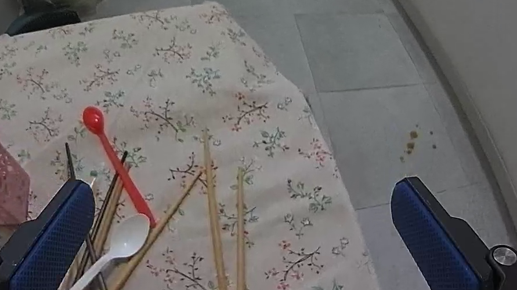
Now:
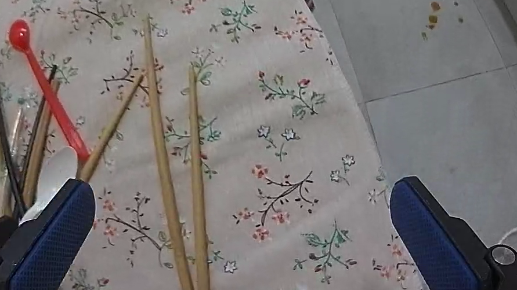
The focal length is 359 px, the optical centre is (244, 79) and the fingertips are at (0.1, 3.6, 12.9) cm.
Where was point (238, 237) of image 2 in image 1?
[267, 287]
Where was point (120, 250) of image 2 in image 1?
out of view
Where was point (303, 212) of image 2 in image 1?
[312, 272]
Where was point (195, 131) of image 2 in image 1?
[240, 215]
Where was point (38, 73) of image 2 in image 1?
[111, 154]
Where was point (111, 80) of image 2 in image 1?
[176, 171]
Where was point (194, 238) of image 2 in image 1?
[236, 286]
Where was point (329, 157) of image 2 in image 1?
[332, 238]
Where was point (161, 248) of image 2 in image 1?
out of view
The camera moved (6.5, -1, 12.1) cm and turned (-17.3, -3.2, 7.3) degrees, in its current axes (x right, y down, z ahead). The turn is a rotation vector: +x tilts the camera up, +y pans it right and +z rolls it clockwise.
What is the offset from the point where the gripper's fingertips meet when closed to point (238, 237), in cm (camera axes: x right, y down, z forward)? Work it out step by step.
In image 1: (267, 287)
Lens distortion: too large to triangulate
Estimated depth: about 23.0 cm
Right of the camera: about -0.4 cm
Down from the camera: about 10.9 cm
From the fingertips = (right, down, depth) - fingertips = (-0.4, 10.9, 23.0) - (0.1, 3.6, 12.9) = (-0.5, 7.3, 10.1) cm
Between the fingers? no
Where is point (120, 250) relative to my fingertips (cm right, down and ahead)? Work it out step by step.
In image 1: out of view, so can't triangulate
Estimated depth: about 23.3 cm
Right of the camera: about -9.1 cm
Down from the camera: about 12.8 cm
From the fingertips = (right, down, depth) - fingertips = (-9.1, 12.8, 23.3) - (0.1, 3.6, 12.9) = (-9.2, 9.2, 10.4) cm
Between the fingers? no
